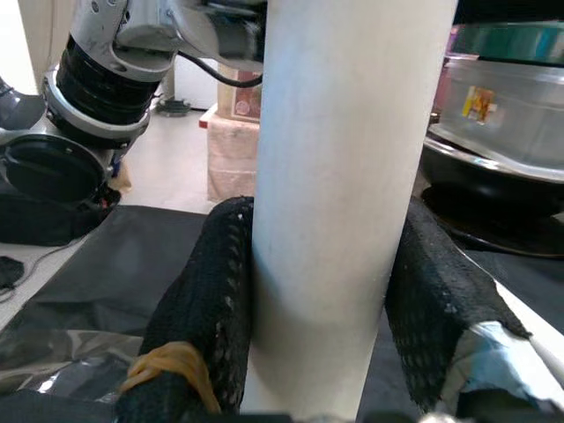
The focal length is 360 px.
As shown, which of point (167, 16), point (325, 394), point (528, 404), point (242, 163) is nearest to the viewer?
point (528, 404)

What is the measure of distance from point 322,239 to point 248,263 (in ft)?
0.060

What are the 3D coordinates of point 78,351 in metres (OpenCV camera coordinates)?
(-0.150, 0.106, 0.263)

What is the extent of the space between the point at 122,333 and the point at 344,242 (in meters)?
0.276

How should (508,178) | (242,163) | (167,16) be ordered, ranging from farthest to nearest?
(242,163) > (508,178) > (167,16)

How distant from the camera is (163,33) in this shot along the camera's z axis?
0.209 meters

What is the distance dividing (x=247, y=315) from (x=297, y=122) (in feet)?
0.132

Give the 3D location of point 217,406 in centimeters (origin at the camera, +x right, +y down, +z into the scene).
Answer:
(-1.1, 3.4, 6.1)

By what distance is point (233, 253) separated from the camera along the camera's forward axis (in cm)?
6.8

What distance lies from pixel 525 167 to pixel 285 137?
630mm

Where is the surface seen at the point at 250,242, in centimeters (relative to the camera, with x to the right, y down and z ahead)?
(-0.7, 0.7, 7.6)

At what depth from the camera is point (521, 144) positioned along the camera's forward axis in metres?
0.564

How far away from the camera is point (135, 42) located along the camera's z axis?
0.737ft

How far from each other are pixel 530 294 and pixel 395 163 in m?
0.474

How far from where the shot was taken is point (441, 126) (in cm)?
77.7

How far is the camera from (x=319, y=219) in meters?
0.063

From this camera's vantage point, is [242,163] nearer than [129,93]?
No

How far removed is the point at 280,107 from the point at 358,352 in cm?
5.6

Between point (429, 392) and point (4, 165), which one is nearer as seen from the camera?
point (429, 392)

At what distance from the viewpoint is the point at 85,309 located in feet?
0.980

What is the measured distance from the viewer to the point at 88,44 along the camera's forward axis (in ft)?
0.755

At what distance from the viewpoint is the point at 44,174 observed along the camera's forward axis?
0.957 feet

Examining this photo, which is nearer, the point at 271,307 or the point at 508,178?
the point at 271,307
